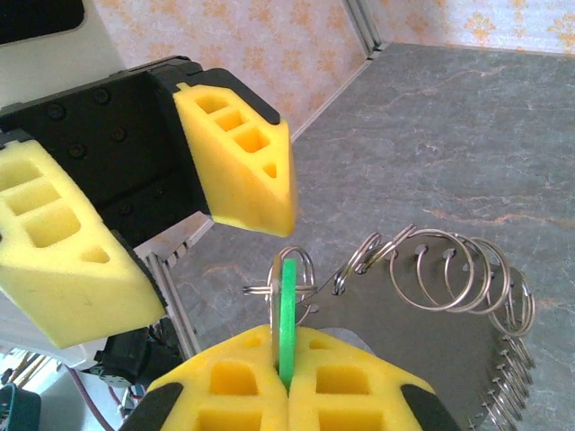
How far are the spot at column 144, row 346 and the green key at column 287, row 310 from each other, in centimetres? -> 52.9 cm
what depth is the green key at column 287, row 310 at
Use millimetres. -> 69 mm
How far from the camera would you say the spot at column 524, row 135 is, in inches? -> 18.8 in
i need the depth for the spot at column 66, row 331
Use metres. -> 0.089 m
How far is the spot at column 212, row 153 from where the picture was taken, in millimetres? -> 123 mm
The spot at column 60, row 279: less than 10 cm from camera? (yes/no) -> Yes
